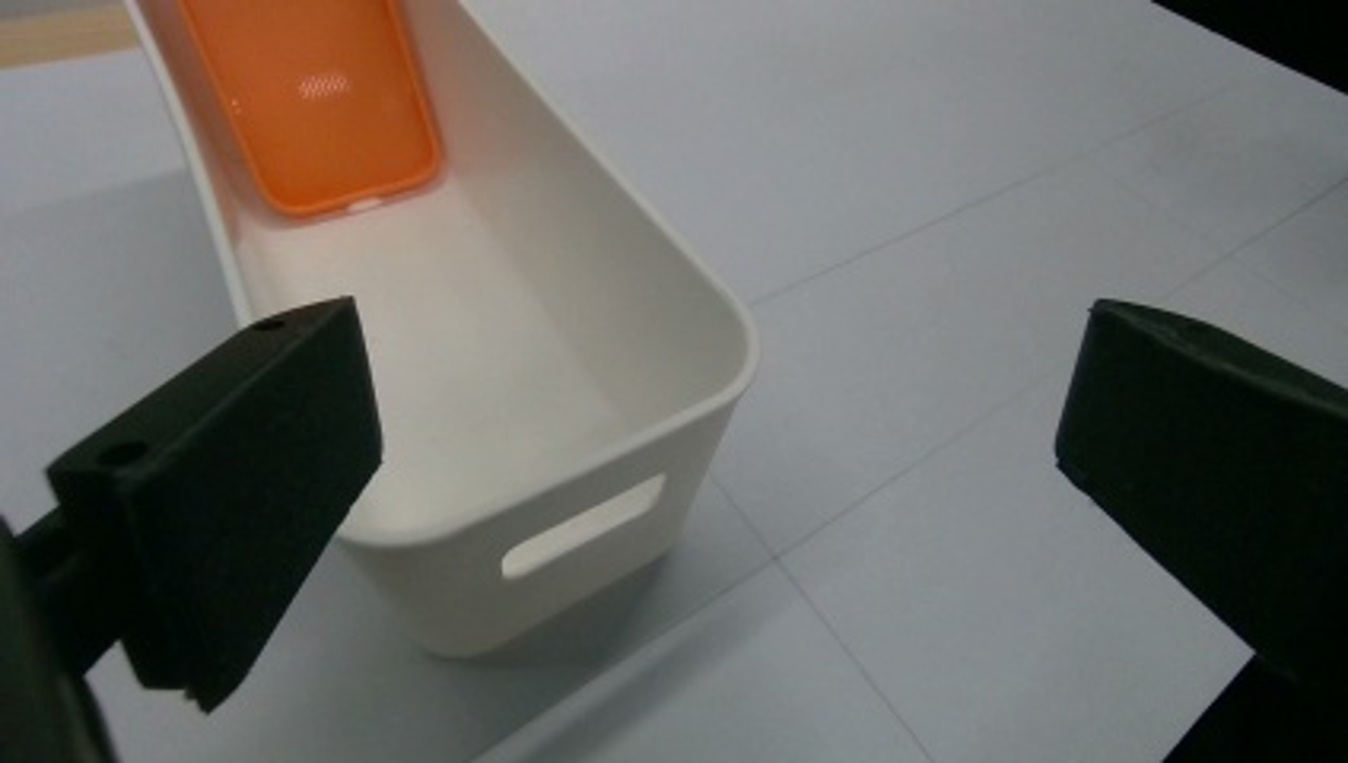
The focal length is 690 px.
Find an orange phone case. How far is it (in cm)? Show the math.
Position in the image: (309, 61)
Edges: (228, 114), (414, 60)
Apparent span = sqrt((414 - 228)^2 + (114 - 60)^2) = 194 px
Real span: about 7.5 cm
Distance = focal length * real span / apparent span = 690 * 7.5 / 194 = 26.7 cm
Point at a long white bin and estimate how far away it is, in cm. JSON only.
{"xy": [564, 341], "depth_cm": 26.1}
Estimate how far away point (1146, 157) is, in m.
0.397
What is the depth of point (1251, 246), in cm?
35.7
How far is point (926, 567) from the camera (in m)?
0.228
